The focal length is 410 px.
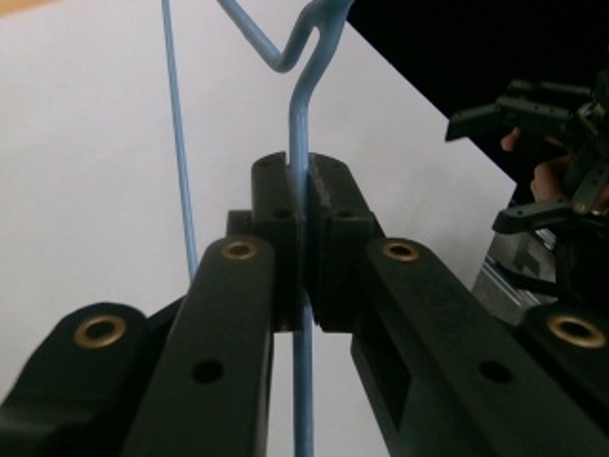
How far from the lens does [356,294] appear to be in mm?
88

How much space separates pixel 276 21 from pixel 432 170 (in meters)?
0.273

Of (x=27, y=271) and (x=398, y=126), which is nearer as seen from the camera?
(x=27, y=271)

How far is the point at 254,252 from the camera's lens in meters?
0.077

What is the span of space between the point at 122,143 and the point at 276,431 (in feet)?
0.851

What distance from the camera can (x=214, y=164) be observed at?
1.229ft

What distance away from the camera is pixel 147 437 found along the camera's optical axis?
3.9 centimetres

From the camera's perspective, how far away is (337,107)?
0.500 metres

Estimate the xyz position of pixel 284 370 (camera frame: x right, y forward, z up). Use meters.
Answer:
(-0.016, 0.322, -0.111)

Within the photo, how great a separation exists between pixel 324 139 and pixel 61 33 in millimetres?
275

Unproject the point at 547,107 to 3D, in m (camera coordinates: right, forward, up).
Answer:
(0.184, 0.328, 0.092)

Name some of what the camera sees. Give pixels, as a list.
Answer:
- thin blue hanger wire [299,105]

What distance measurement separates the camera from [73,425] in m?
0.042

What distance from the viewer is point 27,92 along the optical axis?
1.036ft

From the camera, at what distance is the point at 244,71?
448mm

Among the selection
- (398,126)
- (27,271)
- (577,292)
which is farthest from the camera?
(398,126)

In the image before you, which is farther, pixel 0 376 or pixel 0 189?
pixel 0 189

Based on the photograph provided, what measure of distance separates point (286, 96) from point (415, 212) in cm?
19.8
